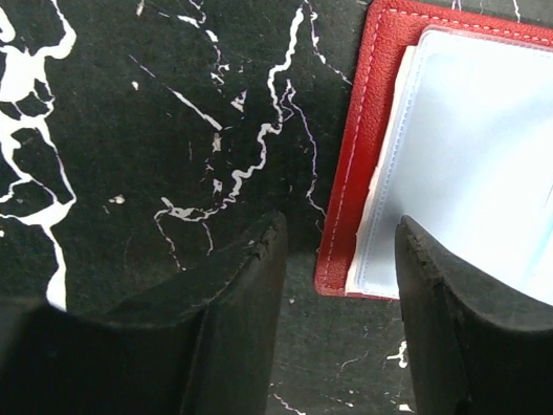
lateral move to align with the dark red card holder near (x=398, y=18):
right by 17 millimeters
the dark red card holder depth along approach from fingertips:
32 millimeters
